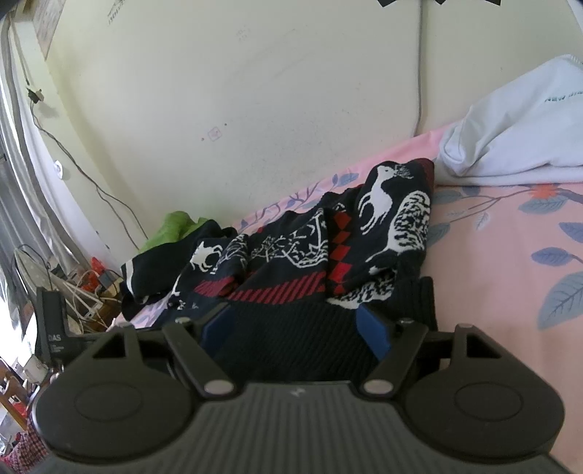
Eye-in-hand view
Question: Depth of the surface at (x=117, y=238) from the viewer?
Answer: 776 millimetres.

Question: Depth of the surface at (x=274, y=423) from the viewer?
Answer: 47 millimetres.

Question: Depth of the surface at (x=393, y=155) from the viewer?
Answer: 351 millimetres.

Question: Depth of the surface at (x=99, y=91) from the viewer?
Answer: 507 millimetres.

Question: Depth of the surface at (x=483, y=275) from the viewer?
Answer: 125 millimetres.

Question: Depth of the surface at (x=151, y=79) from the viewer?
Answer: 432 millimetres.

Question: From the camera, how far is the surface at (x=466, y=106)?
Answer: 276 millimetres.

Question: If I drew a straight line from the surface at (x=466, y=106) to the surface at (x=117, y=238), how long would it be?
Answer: 995 millimetres.

